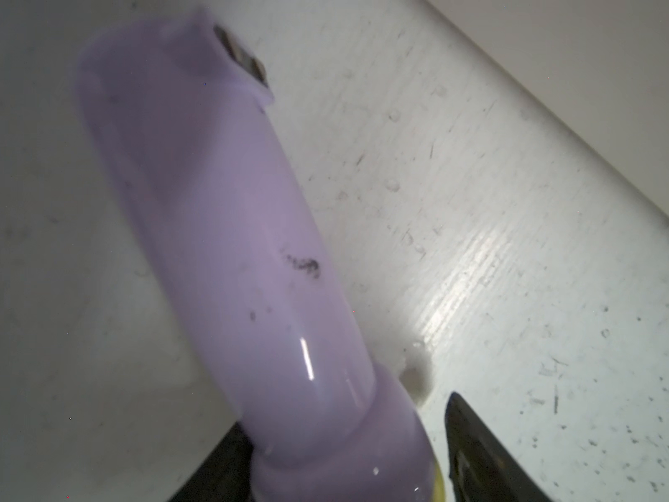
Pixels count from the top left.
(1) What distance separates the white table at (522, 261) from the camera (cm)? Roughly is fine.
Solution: 9 centimeters
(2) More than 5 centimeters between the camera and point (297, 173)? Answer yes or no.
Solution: Yes
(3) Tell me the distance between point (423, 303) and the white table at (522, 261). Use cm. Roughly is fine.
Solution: 4 centimeters
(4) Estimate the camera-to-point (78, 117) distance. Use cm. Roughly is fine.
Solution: 8 centimeters
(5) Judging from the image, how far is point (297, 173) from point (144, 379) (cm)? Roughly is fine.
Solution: 8 centimeters
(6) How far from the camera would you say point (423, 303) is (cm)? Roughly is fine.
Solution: 10 centimeters
